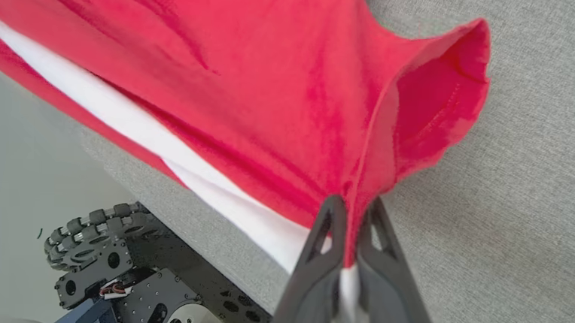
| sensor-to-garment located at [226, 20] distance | 240 mm |
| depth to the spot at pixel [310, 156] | 206 mm |
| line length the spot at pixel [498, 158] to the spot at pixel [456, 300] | 78 mm |
